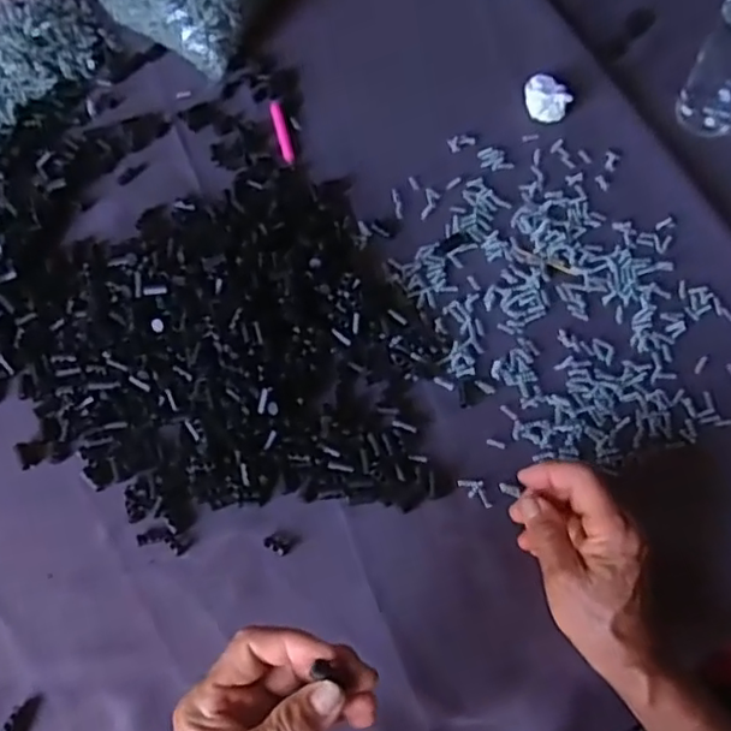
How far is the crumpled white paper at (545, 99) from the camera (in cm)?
62.2
